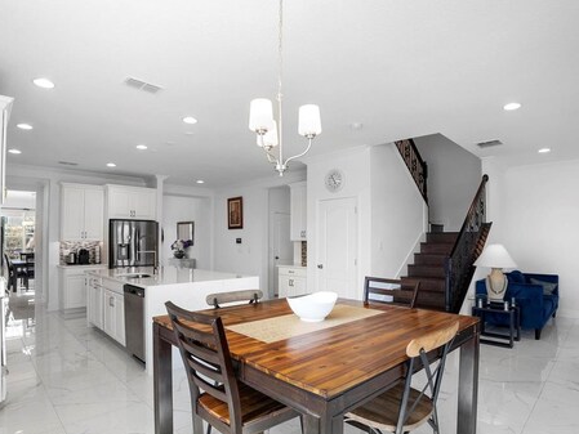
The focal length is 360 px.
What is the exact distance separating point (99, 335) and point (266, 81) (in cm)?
404

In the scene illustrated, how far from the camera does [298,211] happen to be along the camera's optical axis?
696 centimetres

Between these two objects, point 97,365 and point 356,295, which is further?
point 356,295

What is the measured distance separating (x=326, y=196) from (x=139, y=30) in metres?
3.71

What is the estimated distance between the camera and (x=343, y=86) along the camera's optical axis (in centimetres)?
313

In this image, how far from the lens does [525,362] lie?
3.74m

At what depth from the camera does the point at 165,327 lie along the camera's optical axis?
198 cm

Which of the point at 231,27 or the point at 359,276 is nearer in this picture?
the point at 231,27

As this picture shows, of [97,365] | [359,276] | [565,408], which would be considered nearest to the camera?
[565,408]

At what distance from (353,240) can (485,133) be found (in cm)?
214

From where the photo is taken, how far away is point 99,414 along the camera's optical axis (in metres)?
2.64

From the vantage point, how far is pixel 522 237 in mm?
6403

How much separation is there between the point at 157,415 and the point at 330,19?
254 centimetres

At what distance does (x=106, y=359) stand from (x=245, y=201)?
16.6 ft

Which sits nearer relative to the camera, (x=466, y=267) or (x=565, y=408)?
(x=565, y=408)

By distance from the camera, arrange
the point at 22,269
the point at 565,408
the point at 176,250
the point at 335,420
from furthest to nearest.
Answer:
1. the point at 22,269
2. the point at 176,250
3. the point at 565,408
4. the point at 335,420

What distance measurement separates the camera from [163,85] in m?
3.11

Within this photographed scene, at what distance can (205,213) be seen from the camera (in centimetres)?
955

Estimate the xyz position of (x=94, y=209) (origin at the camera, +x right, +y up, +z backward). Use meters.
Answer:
(-3.69, 0.13, -6.86)

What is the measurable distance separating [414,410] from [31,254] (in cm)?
1143

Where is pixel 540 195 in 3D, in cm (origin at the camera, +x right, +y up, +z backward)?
(437, 37, -625)

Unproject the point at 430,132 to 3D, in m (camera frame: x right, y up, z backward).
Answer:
(1.72, 1.03, -4.44)

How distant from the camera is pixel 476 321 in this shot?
6.95ft
